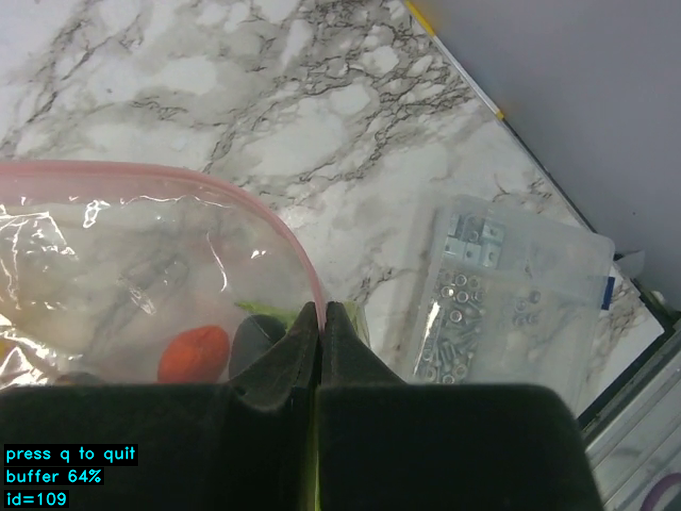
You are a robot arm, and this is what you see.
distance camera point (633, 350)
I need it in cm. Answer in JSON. {"estimate_cm": 36.8}
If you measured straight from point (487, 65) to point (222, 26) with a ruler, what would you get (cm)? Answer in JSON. {"estimate_cm": 22.1}
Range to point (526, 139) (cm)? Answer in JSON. {"estimate_cm": 37.4}
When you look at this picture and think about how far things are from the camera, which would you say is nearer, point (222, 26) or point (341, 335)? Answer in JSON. {"estimate": "point (341, 335)"}
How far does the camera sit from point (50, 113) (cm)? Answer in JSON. {"estimate_cm": 31.0}
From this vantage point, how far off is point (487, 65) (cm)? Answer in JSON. {"estimate_cm": 35.5}
